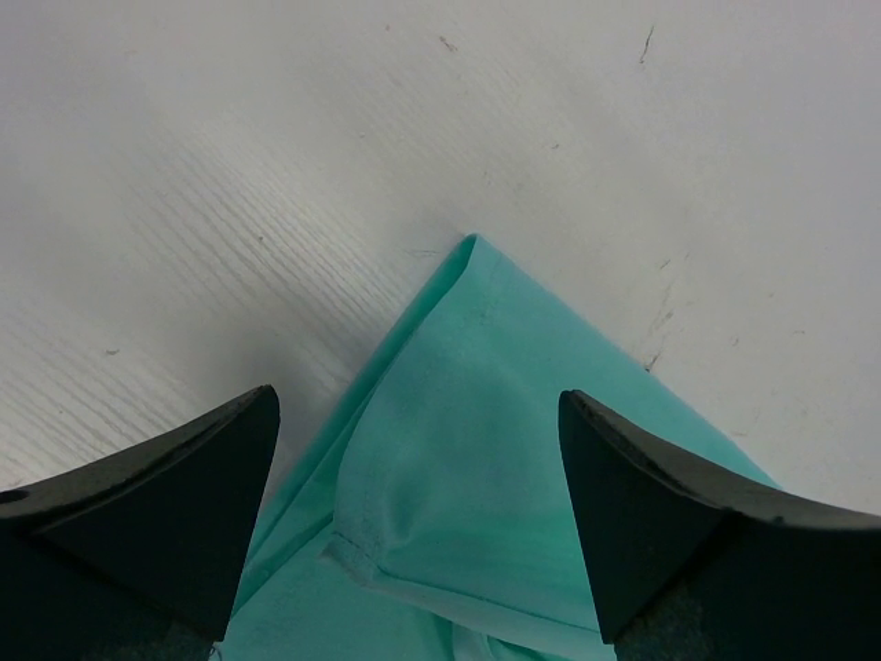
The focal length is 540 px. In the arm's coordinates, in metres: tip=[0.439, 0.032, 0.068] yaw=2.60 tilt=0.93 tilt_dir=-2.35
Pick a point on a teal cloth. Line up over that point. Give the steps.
Teal cloth: at (417, 537)
Going straight down, the gripper lands at: (386, 385)
Offset right in the picture ≈ 0.012 m
Offset up in the picture ≈ -0.055 m
Picture right, in the arm's axes = (cos(yaw), sin(yaw)) = (cos(2.60), sin(2.60)) = (-0.857, 0.516)
Picture up, in the arm's axes = (-sin(yaw), cos(yaw)) = (-0.516, -0.857)
Move = offset right * picture right + offset up * picture up = 0.012 * (-0.857, 0.516) + (-0.055) * (-0.516, -0.857) = (0.018, 0.053) m
Target = tip + move = (0.439, 0.032) + (0.018, 0.053) = (0.457, 0.085) m
Length of the move = sqrt(0.018^2 + 0.053^2) = 0.056 m
Lined up to begin with (within 0.02 m)? 0.056 >= 0.02, so no
